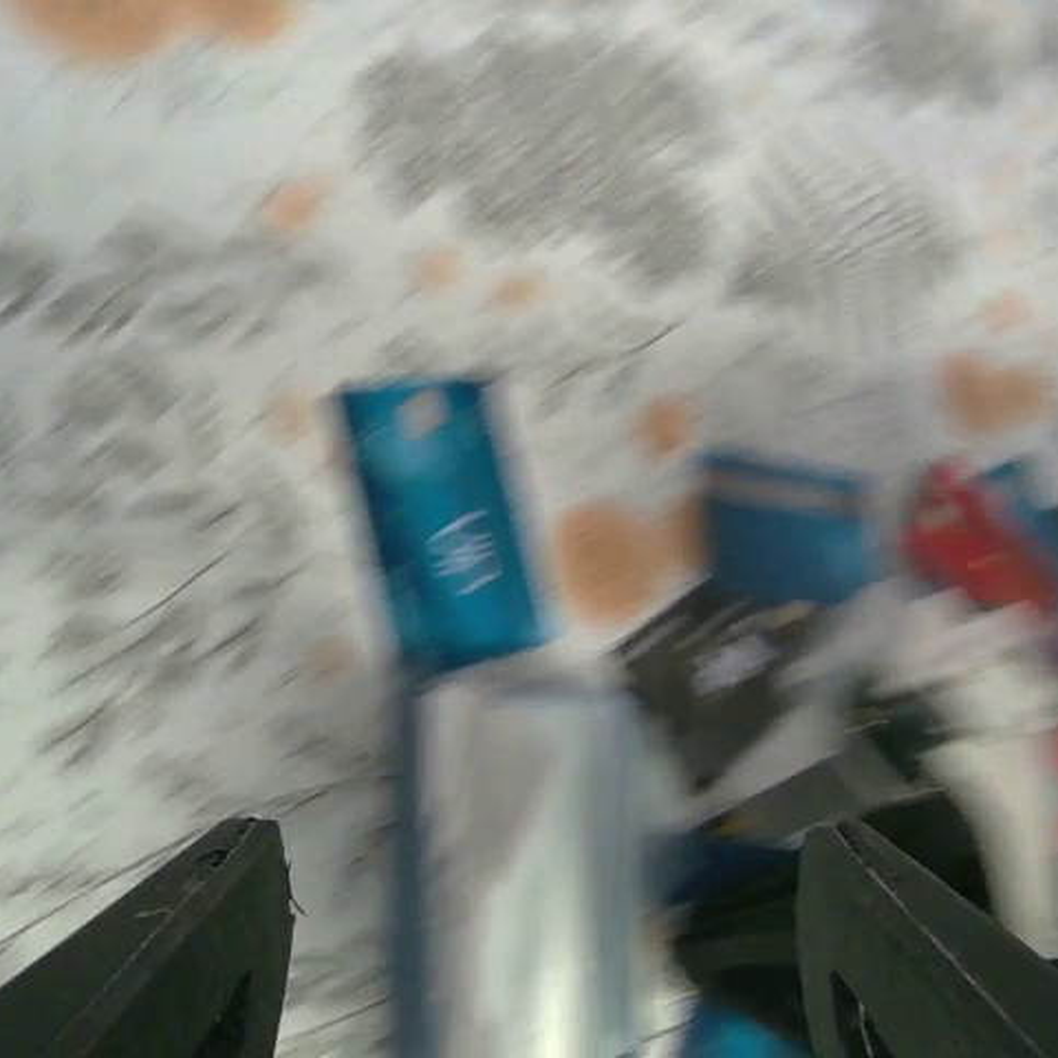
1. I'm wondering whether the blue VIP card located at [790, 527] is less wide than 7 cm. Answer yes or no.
Yes.
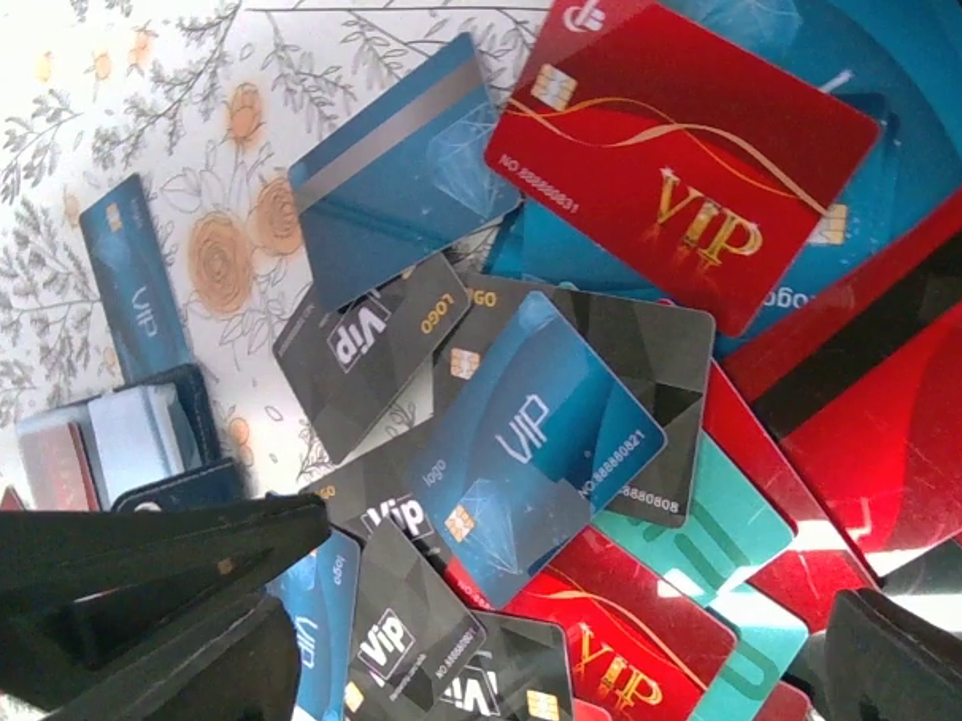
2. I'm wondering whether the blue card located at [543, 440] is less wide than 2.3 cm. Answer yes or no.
No.
